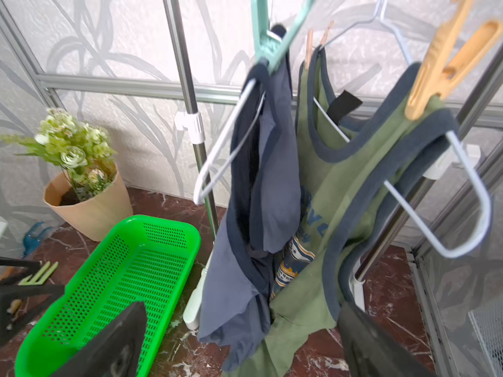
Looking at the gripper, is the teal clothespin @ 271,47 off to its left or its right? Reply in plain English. right
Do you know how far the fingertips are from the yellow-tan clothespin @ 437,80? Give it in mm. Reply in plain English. Close to 177 millimetres.
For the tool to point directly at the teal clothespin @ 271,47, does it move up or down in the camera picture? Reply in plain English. The answer is up.
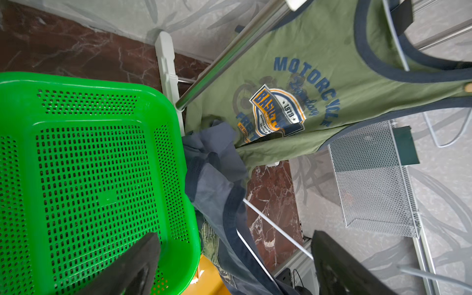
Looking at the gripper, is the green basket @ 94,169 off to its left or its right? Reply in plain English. left
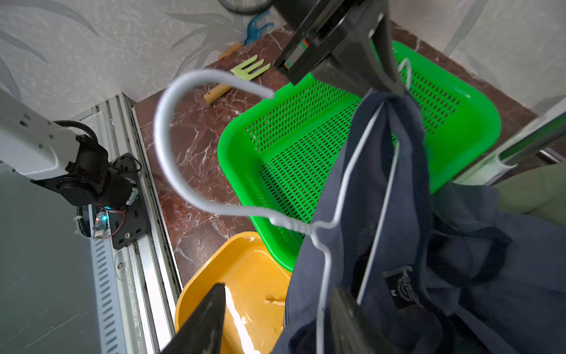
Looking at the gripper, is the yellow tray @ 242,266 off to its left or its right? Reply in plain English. left
